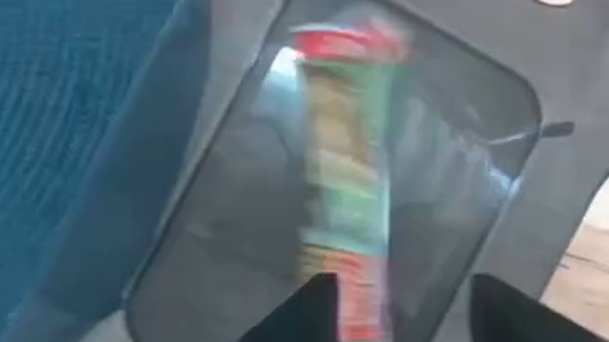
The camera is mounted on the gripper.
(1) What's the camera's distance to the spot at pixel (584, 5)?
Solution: It's 232 mm away.
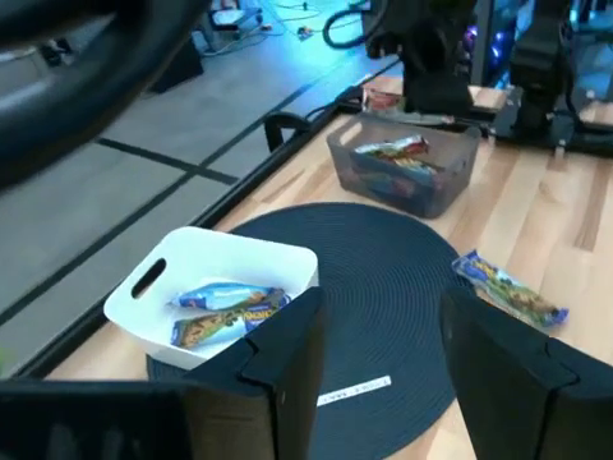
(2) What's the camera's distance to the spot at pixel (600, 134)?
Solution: It's 623 mm away.
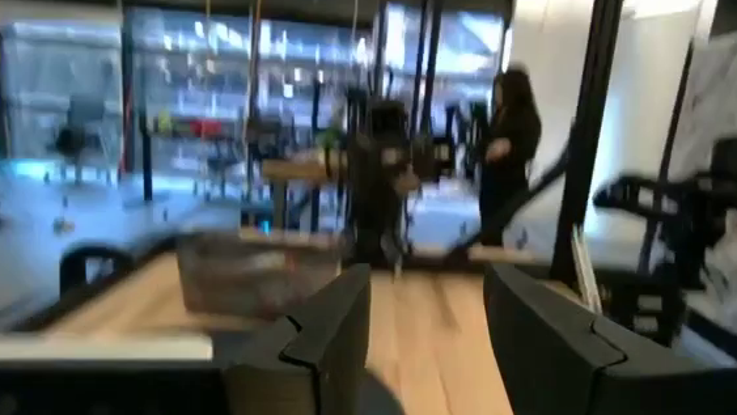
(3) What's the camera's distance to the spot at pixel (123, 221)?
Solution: It's 3561 mm away.
